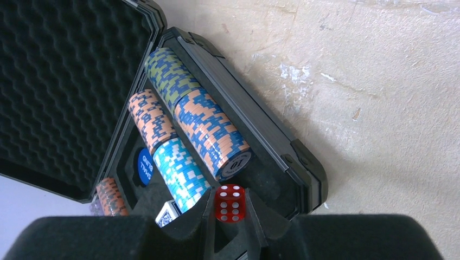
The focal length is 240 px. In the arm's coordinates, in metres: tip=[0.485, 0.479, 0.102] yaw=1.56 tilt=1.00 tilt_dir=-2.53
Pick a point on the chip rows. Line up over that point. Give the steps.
Chip rows: at (209, 130)
Where the gripper would land: (230, 190)
Offset right in the picture ≈ -0.031 m
Offset up in the picture ≈ 0.038 m
Picture right, in the arm's axes = (cos(yaw), sin(yaw)) = (cos(1.56), sin(1.56)) = (0.011, 1.000)
Picture up, in the arm's axes = (-sin(yaw), cos(yaw)) = (-1.000, 0.011)
Move = offset right · picture right + offset up · picture up = -0.031 · (0.011, 1.000) + 0.038 · (-1.000, 0.011) = (-0.038, -0.031) m
Target = tip + move = (0.485, 0.479) + (-0.038, -0.031) = (0.447, 0.448) m
Length of the move = √((-0.038)² + (-0.031)²) = 0.049 m
Lined up before the move (within 0.02 m)? 0.049 ≥ 0.02, so no
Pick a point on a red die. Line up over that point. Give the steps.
Red die: at (229, 203)
Where the gripper would land: (230, 190)
Offset right in the picture ≈ 0.010 m
Offset up in the picture ≈ -0.003 m
Picture right, in the arm's axes = (cos(yaw), sin(yaw)) = (cos(1.56), sin(1.56)) = (0.011, 1.000)
Picture up, in the arm's axes = (-sin(yaw), cos(yaw)) = (-1.000, 0.011)
Move = offset right · picture right + offset up · picture up = 0.010 · (0.011, 1.000) + (-0.003) · (-1.000, 0.011) = (0.003, 0.010) m
Target = tip + move = (0.485, 0.479) + (0.003, 0.010) = (0.488, 0.489) m
Length of the move = √(0.003² + 0.010²) = 0.010 m
Lined up before the move (within 0.02 m)? 0.010 < 0.02, so yes
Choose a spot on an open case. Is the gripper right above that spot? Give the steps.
Open case: at (257, 132)
Where the gripper would land: (230, 190)
Offset right in the picture ≈ 0.002 m
Offset up in the picture ≈ 0.036 m
Picture right, in the arm's axes = (cos(yaw), sin(yaw)) = (cos(1.56), sin(1.56)) = (0.011, 1.000)
Picture up, in the arm's axes = (-sin(yaw), cos(yaw)) = (-1.000, 0.011)
Move = offset right · picture right + offset up · picture up = 0.002 · (0.011, 1.000) + 0.036 · (-1.000, 0.011) = (-0.036, 0.002) m
Target = tip + move = (0.485, 0.479) + (-0.036, 0.002) = (0.449, 0.481) m
Length of the move = √((-0.036)² + 0.002²) = 0.036 m
Lined up (within 0.02 m)? 0.036 ≥ 0.02, so no
